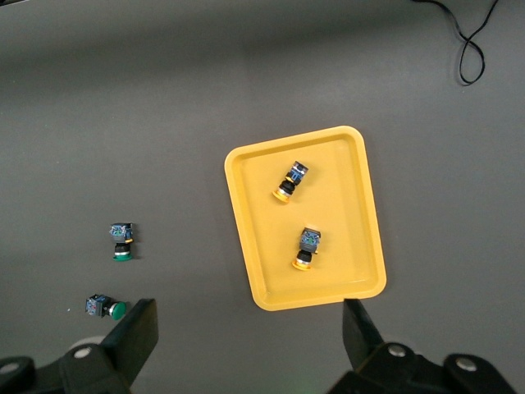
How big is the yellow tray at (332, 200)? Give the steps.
True size ≈ 33.1 cm
Edge pixels: (290, 136), (323, 303)
Size in pixels = sqrt((323 - 290)^2 + (303 - 136)^2) = 170 px
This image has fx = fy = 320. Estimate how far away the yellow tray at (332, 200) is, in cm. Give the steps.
Distance = focal length * true size / size in pixels = 320 * 33.1 / 170 = 62.3 cm
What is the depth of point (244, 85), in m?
0.618
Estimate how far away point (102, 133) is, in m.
0.669
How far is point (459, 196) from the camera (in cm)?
59.5
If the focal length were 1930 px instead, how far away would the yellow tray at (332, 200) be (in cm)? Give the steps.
Distance = focal length * true size / size in pixels = 1930 * 33.1 / 170 = 375.8 cm
